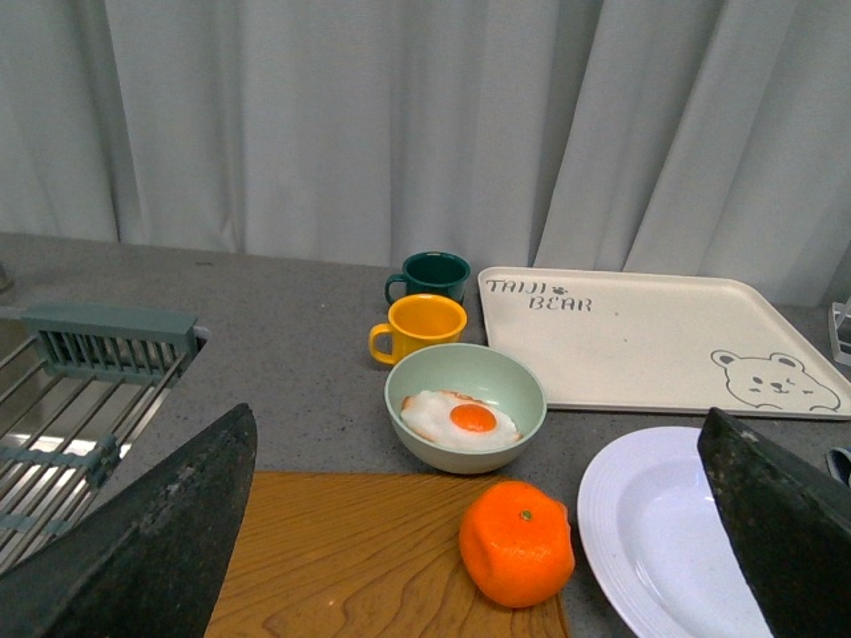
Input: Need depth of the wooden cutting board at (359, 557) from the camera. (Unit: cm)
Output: 36.1 centimeters.
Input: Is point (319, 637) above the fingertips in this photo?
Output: No.
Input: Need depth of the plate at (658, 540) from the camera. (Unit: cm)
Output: 39.6 centimeters.
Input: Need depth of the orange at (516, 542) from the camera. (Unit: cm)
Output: 31.9 centimeters.
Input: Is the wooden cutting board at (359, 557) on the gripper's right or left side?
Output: Left.
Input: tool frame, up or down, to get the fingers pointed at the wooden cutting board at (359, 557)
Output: Down.
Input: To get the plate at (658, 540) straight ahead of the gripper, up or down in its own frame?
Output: Down.
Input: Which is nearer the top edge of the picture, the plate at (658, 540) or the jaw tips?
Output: The jaw tips.
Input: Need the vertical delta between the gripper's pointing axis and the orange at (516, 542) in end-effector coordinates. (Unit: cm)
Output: Down: 20.5 centimeters.
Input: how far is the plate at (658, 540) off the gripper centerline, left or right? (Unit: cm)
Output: Right: 16.6 centimeters.
